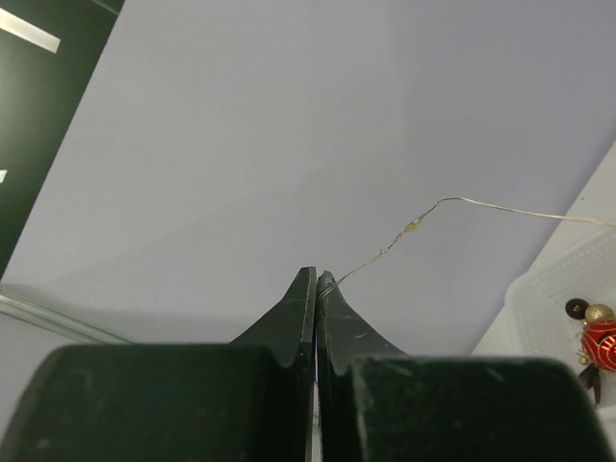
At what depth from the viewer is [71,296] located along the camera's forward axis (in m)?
0.72

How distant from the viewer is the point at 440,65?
0.71 meters

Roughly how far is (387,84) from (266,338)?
70.7 centimetres

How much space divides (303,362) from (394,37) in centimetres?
74.3

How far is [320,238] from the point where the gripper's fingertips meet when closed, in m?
0.61

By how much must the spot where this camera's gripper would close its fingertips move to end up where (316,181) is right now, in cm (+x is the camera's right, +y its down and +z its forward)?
(0.5, -11.6, 58.1)

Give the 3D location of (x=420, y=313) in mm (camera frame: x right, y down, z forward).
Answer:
(234, 178, 820)

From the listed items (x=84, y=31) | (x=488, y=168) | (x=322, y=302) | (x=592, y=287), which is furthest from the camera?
(x=84, y=31)

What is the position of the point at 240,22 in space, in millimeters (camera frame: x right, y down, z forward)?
(-128, -367, 655)

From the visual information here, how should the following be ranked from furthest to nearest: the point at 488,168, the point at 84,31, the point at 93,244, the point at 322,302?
the point at 84,31
the point at 488,168
the point at 93,244
the point at 322,302

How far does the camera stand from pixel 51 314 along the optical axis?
2.307ft

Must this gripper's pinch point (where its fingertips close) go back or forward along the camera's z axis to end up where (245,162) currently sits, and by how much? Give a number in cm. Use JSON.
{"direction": "forward", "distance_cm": 55.9}

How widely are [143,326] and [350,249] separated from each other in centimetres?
44.7

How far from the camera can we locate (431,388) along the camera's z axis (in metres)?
0.03

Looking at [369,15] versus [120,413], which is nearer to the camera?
[120,413]

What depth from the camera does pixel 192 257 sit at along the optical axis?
73.6 cm

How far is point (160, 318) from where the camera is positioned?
75.5cm

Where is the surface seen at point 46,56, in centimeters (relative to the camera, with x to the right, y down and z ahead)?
(-155.5, -102.4, 217.2)

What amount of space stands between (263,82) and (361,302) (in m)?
0.48

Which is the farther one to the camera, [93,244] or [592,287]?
[93,244]

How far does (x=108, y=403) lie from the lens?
0.03 m

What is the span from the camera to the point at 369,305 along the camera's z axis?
0.80 metres

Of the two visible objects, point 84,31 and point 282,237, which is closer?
point 282,237

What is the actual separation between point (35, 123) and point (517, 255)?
9.132ft

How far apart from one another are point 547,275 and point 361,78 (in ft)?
1.59

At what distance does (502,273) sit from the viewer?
2.686 feet

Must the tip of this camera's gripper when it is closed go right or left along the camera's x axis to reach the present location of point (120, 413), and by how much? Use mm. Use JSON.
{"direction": "left", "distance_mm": 17}
